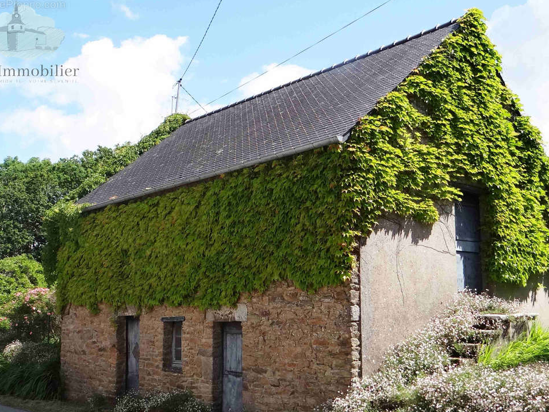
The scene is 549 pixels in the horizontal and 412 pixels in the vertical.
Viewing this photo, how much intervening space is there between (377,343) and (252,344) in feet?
7.35

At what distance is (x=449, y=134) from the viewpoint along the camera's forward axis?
33.2 feet

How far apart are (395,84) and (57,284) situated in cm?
1032

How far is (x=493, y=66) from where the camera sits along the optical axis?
11684mm

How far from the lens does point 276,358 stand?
8908mm

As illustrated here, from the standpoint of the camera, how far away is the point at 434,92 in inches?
393

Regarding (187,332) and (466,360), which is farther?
(187,332)

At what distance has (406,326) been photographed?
8905mm

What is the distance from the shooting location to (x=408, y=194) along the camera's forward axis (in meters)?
9.19

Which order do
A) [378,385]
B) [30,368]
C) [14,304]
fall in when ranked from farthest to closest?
[14,304] > [30,368] > [378,385]

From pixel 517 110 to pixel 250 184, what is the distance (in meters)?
6.68

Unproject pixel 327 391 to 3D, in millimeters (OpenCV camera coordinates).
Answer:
(796, 2764, 8057)

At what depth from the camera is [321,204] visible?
8.47 metres

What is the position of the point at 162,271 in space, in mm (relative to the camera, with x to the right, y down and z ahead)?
(-2338, 1374, 11365)

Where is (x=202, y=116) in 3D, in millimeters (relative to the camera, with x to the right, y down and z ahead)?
(-2317, -2848, 17423)

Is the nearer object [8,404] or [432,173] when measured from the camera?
[432,173]

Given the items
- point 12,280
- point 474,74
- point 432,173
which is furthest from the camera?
point 12,280

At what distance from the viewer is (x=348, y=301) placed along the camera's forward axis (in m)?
8.03

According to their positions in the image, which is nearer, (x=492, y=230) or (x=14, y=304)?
(x=492, y=230)

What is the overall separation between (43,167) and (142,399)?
102 feet

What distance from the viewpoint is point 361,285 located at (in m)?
8.22

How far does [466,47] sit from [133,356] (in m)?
9.82

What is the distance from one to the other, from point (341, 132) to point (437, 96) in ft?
8.73
